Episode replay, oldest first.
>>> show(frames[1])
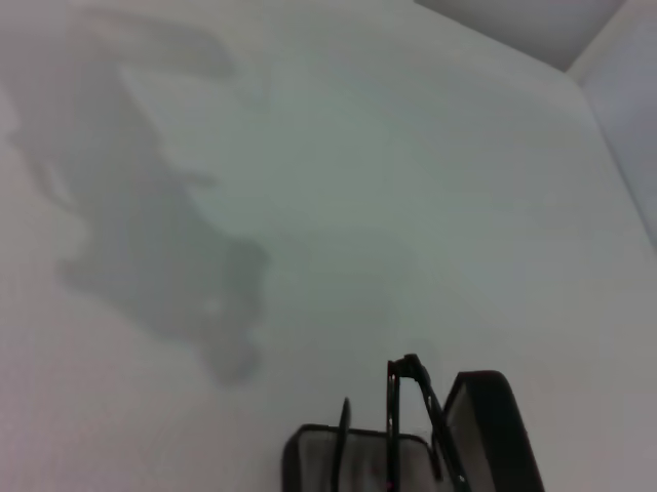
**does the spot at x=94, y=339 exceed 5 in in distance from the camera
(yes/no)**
Yes

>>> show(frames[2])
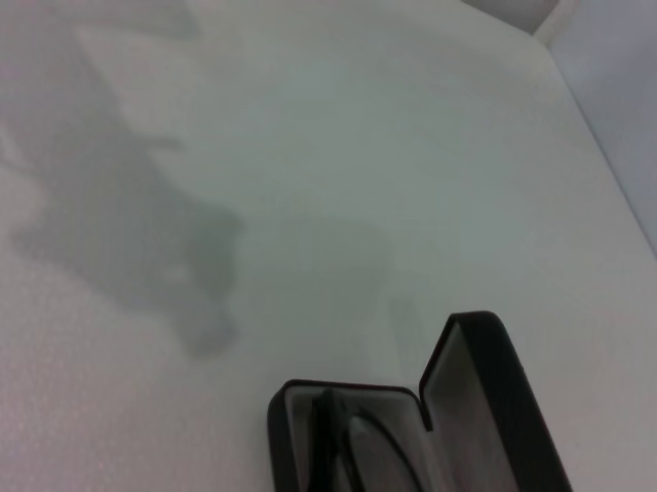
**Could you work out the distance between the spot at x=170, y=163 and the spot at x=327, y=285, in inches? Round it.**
4 in

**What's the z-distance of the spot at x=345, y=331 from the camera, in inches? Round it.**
11 in

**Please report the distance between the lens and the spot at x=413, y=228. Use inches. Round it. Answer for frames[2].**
14 in

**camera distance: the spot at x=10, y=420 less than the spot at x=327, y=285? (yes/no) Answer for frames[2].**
Yes

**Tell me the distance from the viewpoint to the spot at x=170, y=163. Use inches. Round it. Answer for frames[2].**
11 in

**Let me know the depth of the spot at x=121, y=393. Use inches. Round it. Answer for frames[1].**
11 in

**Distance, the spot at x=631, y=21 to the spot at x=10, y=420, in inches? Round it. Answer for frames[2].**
22 in

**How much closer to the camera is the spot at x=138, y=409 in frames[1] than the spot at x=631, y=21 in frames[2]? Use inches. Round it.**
10 in

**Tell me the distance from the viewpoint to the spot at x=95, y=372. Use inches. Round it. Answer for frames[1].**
11 in

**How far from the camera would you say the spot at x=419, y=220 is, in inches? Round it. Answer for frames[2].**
14 in

